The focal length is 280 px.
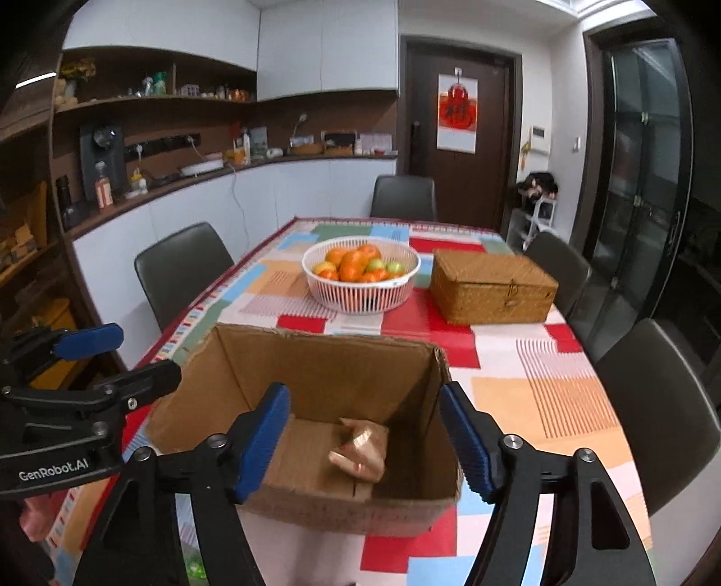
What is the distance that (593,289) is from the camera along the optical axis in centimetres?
138.8

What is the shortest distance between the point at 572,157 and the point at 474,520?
7.076 ft

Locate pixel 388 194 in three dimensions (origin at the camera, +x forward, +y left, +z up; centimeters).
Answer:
(157.9, -14.4, 70.6)

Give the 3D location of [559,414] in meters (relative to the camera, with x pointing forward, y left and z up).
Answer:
(0.328, -0.299, -0.158)

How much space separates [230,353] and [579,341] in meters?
2.055

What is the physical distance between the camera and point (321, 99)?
168.9cm

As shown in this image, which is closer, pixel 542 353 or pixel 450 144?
pixel 542 353

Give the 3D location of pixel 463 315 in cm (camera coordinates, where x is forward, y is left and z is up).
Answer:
(50.7, -18.8, -0.9)

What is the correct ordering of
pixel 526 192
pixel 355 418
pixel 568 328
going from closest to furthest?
pixel 355 418 → pixel 568 328 → pixel 526 192

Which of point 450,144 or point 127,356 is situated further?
point 450,144

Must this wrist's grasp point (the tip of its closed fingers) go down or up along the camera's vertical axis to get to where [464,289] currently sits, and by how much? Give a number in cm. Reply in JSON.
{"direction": "up", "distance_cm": 7.4}

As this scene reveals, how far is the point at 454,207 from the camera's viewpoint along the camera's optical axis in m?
2.241

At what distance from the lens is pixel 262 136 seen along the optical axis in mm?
1893

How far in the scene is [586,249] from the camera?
1.395 m

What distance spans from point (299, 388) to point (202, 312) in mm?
376

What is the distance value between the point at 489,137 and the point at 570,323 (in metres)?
1.638

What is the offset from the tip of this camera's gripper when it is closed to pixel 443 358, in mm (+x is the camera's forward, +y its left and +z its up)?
(100, -66, -4)

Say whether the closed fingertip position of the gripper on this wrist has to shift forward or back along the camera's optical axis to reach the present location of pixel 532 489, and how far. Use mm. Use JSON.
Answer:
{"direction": "back", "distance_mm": 74}

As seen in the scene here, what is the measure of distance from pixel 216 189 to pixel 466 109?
78.14 inches

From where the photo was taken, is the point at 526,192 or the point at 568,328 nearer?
the point at 568,328

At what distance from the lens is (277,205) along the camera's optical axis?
193.8 cm

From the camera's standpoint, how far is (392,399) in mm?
289

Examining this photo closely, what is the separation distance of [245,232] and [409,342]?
1.631 meters

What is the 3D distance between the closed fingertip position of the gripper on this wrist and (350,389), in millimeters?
166

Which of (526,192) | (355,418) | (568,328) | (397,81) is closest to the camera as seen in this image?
(355,418)

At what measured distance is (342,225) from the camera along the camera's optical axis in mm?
1065

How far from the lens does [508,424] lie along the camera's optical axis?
0.328m
